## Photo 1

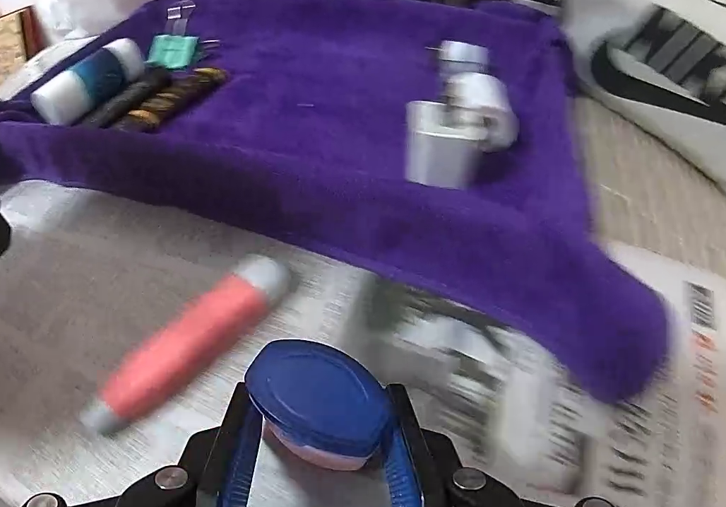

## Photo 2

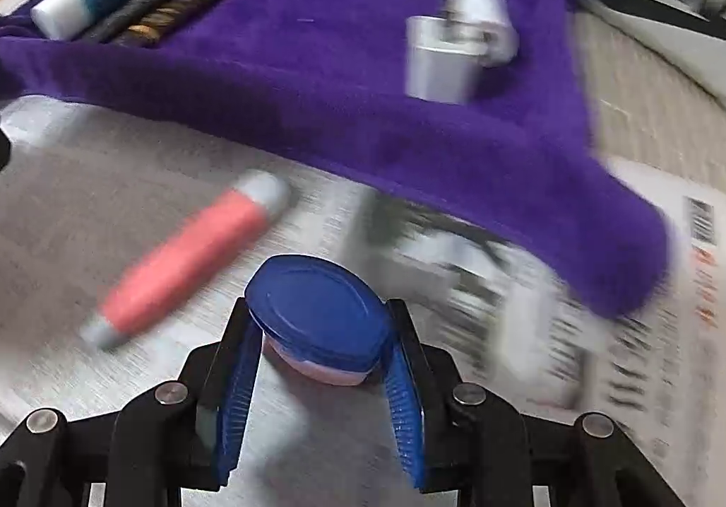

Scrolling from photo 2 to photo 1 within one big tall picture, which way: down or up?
up

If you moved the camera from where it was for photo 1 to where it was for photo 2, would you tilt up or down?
down

